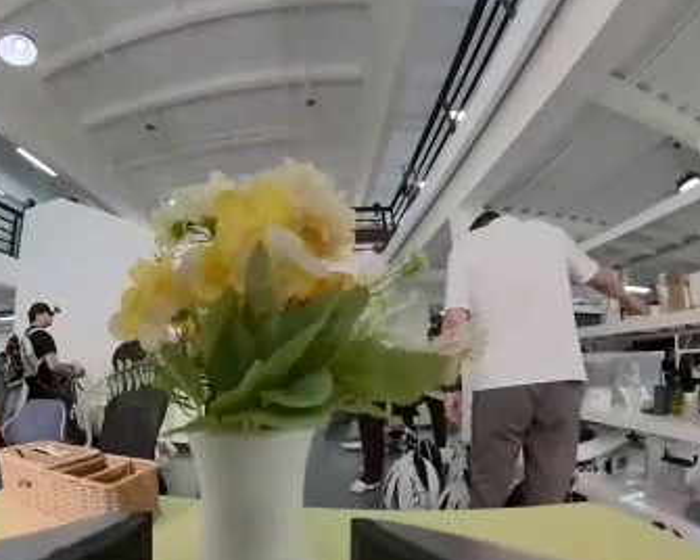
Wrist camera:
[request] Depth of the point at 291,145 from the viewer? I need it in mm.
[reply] That's 5694 millimetres.
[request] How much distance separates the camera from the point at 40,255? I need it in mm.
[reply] The camera is 2777 millimetres from the point at 40,255.
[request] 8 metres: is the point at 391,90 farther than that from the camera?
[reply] No.
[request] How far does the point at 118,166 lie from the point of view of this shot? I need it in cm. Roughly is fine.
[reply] It's about 486 centimetres away.
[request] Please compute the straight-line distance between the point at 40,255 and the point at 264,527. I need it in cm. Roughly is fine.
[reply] My estimate is 459 centimetres.
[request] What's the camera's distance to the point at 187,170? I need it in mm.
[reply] It's about 5640 millimetres away.
